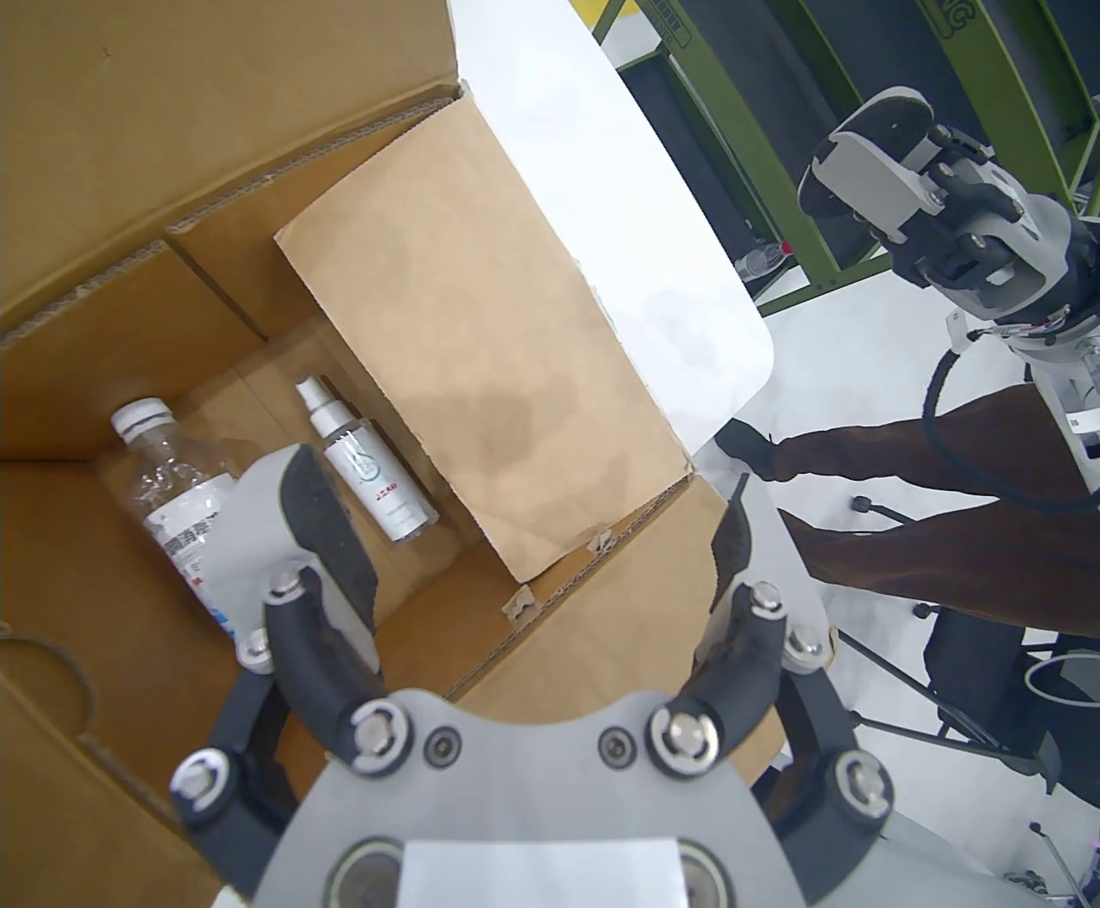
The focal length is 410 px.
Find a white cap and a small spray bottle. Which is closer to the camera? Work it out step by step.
White cap: at (143, 420), depth ≈ 24.0 cm
Small spray bottle: at (371, 481), depth ≈ 28.8 cm
Comparison: 24.0 < 28.8
Closer to the camera: white cap
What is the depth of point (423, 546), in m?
0.333
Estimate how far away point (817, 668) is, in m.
0.076
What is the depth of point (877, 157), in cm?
15.8
